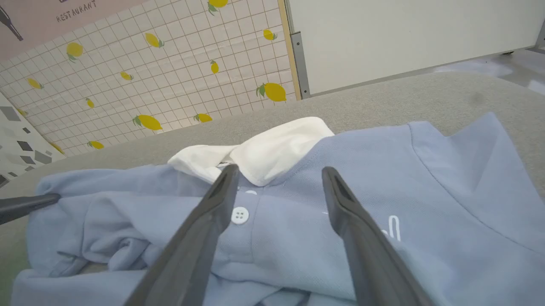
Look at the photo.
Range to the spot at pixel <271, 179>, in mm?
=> Close to 188 mm.
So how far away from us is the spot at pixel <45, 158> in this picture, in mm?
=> That's 1087 mm.
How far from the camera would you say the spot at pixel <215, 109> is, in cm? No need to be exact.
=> I'd say 92 cm.
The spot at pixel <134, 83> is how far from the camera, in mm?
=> I'd say 853 mm.
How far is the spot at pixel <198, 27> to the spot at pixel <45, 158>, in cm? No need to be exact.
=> Roughly 114 cm in a straight line.
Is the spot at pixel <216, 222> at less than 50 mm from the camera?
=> no
